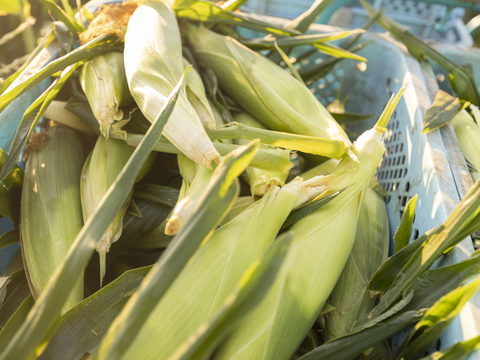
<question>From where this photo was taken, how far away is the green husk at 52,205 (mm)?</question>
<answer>517 millimeters</answer>
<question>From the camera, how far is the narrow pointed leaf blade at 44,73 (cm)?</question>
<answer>52.4 centimeters</answer>
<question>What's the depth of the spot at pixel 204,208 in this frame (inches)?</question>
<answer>12.7 inches</answer>
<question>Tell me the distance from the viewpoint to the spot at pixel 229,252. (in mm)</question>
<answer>439 millimeters</answer>
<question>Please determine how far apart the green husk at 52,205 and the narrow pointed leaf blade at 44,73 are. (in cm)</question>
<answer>15.3 centimeters</answer>
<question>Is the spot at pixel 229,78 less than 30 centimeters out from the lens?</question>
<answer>Nope</answer>
